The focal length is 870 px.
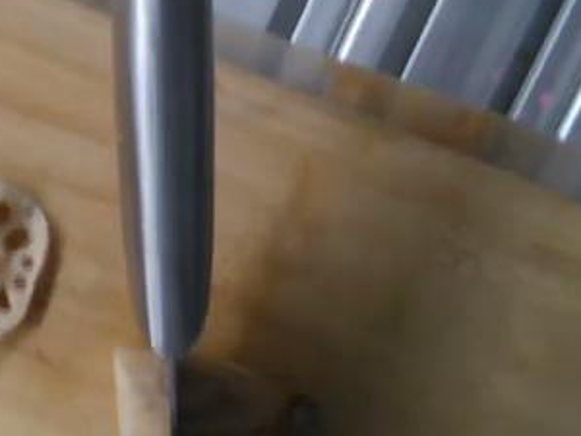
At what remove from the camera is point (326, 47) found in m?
0.31

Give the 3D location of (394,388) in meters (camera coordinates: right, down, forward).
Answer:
(0.035, 0.059, 0.306)

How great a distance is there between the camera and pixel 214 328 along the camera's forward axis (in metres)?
0.30

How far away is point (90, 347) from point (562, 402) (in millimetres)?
162

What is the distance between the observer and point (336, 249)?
0.979 feet

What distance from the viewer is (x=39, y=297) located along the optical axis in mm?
295

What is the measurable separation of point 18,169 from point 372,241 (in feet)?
0.40

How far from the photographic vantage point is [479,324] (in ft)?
1.00

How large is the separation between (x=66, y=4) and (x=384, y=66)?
110mm

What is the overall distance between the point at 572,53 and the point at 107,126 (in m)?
0.16

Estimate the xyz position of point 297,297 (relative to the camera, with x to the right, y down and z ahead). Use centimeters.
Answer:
(0.2, 2.7, 30.0)

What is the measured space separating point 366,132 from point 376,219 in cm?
2.9

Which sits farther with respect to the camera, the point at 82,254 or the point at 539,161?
the point at 539,161

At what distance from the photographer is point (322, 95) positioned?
0.31m

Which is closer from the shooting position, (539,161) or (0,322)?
(0,322)

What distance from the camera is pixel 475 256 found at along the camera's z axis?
301mm

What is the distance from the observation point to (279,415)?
29.8 centimetres

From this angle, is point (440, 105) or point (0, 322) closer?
point (0, 322)

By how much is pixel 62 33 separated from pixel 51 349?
108 millimetres

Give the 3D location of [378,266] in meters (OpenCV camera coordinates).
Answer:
(0.029, 0.016, 0.300)

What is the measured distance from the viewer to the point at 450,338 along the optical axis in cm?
30.5
